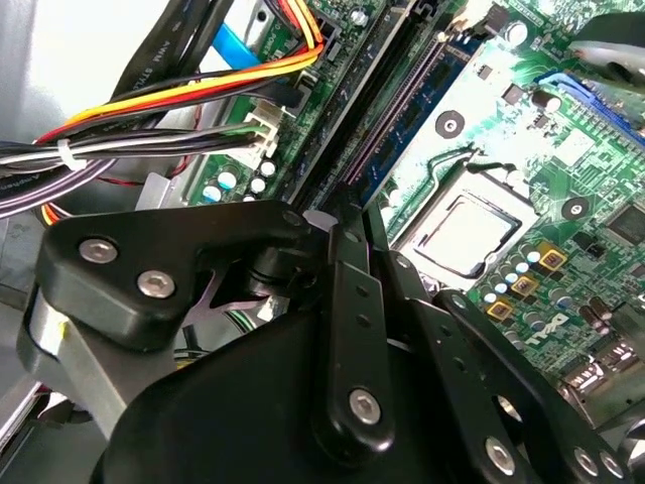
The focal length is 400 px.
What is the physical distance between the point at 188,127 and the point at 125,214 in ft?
0.325

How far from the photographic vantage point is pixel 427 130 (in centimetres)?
16.4

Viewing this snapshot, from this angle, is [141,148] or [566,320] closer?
[141,148]

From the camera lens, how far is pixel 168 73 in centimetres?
10.9

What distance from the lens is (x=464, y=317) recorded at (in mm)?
115

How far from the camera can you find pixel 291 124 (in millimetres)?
162

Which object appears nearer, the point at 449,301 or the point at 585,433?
the point at 585,433

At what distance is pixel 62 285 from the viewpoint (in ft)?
0.228

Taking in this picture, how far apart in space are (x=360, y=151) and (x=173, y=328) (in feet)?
0.373

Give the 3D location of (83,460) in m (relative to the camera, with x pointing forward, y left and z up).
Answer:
(0.207, 0.125, -0.116)

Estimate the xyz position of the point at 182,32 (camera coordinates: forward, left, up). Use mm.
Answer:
(101, 35, 52)

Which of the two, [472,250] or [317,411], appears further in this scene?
[472,250]

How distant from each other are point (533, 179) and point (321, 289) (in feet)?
0.412

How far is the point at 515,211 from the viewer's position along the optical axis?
0.178 m

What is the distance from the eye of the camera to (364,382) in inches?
2.74

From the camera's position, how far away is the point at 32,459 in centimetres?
19.3

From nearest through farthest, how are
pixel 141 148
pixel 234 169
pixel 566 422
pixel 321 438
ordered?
pixel 321 438
pixel 566 422
pixel 141 148
pixel 234 169

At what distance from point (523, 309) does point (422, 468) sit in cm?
17.2

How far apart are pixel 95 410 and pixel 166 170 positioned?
136 mm

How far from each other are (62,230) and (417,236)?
0.145 metres

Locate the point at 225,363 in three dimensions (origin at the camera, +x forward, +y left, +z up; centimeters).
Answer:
(7.0, 1.7, -2.2)

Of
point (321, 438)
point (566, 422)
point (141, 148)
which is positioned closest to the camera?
point (321, 438)

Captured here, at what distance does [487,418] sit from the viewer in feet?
0.246
